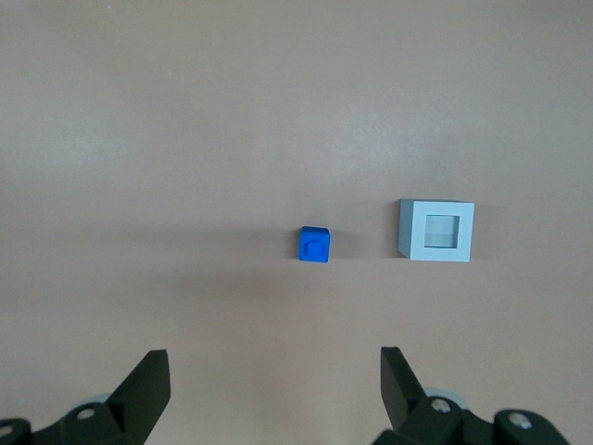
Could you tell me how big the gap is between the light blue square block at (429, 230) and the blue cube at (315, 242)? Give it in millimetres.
115 millimetres.

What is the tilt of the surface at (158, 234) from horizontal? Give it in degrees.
0 deg.

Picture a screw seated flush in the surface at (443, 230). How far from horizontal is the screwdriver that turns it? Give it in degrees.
87 deg.

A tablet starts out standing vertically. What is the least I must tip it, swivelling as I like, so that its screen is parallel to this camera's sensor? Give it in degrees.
82 deg.

